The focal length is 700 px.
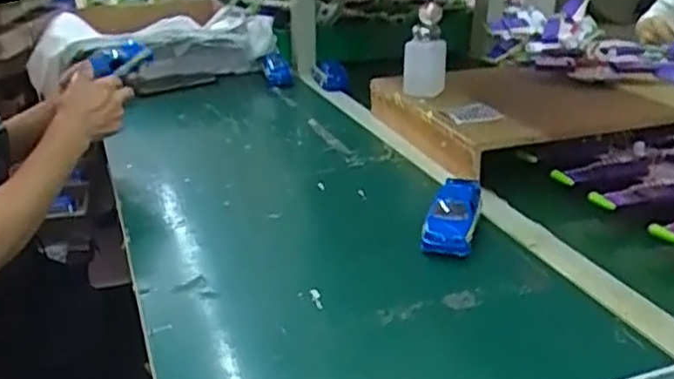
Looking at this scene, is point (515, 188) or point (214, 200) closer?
point (515, 188)

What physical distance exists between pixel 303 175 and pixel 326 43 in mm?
382

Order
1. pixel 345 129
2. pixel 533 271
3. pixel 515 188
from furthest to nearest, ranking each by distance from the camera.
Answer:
pixel 345 129, pixel 515 188, pixel 533 271

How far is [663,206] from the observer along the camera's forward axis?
776mm

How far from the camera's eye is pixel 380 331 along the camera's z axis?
614mm

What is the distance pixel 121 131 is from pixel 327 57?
0.531 m

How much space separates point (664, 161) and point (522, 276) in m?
0.341

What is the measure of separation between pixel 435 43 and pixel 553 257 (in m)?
0.403

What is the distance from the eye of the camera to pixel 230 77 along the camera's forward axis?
133.4 centimetres

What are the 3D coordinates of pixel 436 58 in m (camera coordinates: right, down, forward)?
(0.141, -0.185, 0.990)

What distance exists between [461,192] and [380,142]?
257mm

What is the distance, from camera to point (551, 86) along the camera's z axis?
112.9 centimetres

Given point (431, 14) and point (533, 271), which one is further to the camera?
point (431, 14)

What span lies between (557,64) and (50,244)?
0.892 metres

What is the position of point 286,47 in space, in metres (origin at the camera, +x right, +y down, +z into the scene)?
(-0.088, -0.249, 1.226)

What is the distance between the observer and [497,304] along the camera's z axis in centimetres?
64.5

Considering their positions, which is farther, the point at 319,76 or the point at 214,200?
the point at 319,76

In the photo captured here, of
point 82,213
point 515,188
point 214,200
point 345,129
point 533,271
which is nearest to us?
point 533,271

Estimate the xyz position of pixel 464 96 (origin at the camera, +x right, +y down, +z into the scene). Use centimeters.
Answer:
(20.4, -14.9, 111.5)

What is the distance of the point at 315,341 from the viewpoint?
0.617m

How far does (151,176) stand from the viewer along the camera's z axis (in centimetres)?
95.1

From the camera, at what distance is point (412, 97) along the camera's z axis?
3.351 ft

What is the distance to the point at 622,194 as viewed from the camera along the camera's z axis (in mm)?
798
